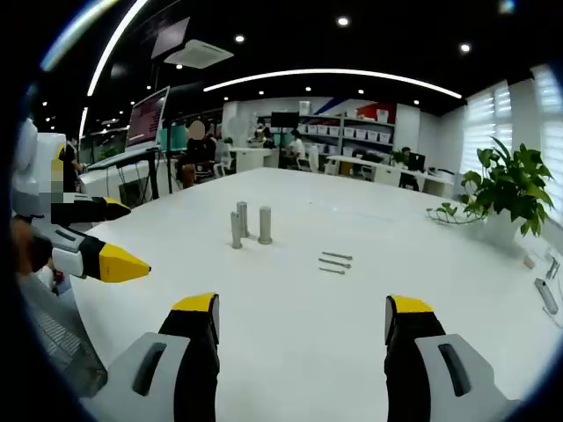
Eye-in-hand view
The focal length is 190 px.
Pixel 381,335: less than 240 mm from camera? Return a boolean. True
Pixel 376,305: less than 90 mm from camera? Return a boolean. False
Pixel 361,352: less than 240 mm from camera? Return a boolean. True
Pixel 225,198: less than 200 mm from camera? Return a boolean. False
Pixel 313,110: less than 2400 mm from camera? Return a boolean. False
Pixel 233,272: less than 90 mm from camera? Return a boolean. False
